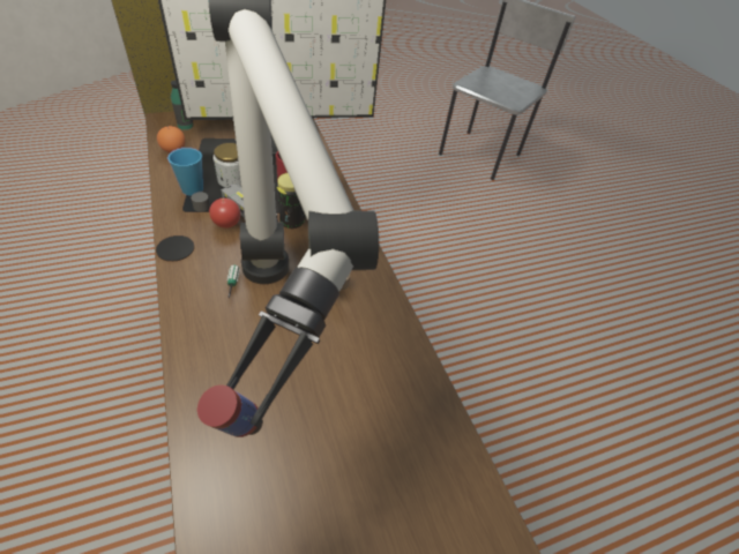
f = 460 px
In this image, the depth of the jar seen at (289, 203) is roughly 4 ft.
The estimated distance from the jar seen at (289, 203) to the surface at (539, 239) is 6 ft.
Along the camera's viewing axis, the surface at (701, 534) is 5 ft out.
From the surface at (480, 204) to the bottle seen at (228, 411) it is 8 ft.
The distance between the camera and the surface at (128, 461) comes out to 5 ft.
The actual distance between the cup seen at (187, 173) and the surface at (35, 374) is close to 4 ft.
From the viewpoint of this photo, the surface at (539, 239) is 8 ft away.
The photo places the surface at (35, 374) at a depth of 6 ft.
